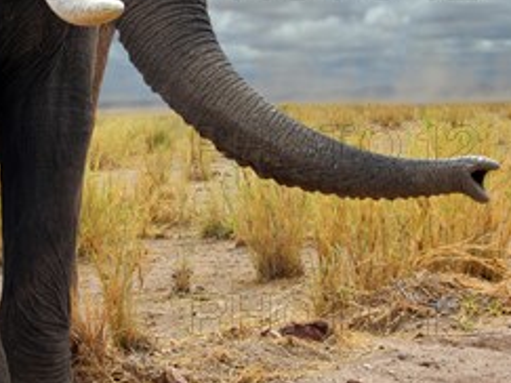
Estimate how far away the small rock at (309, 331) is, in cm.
664.1
